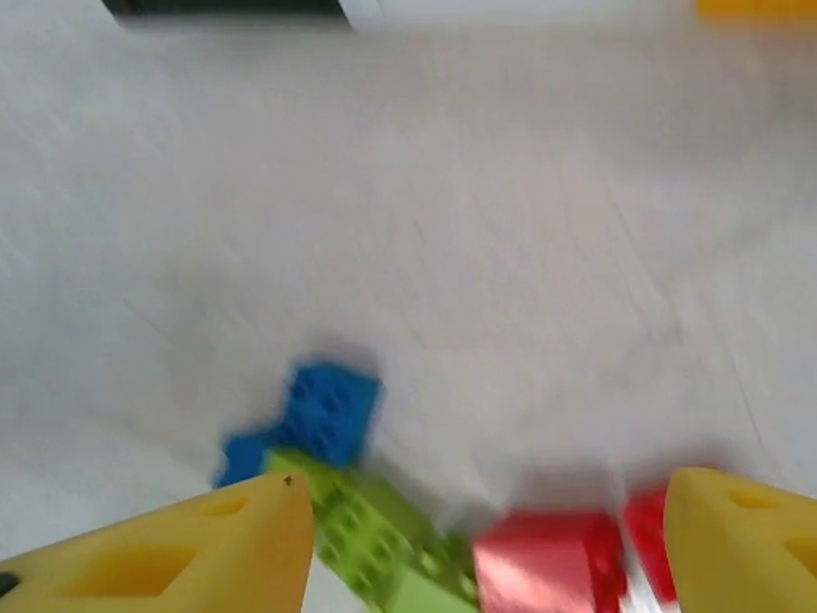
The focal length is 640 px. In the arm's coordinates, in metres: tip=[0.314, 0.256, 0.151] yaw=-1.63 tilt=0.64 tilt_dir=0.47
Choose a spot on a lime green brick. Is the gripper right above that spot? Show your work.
Lime green brick: at (431, 592)
Going straight down, the gripper lands at: (625, 396)
Error right in the image ≈ -0.061 m
Error up in the image ≈ -0.064 m
Image right, in the arm's axes = (cos(yaw), sin(yaw)) = (cos(-1.63), sin(-1.63)) = (-0.059, -0.998)
Image up, in the arm's axes = (-sin(yaw), cos(yaw)) = (0.998, -0.059)
Move = error right × image right + error up × image up = -0.061 × (-0.059, -0.998) + (-0.064) × (0.998, -0.059) = (-0.060, 0.065) m
Goal = tip + move = (0.314, 0.256) + (-0.060, 0.065) = (0.254, 0.321) m
Length of the move = √((-0.060)² + 0.065²) = 0.088 m
Lined up (within 0.02 m)? 0.088 ≥ 0.02, so no
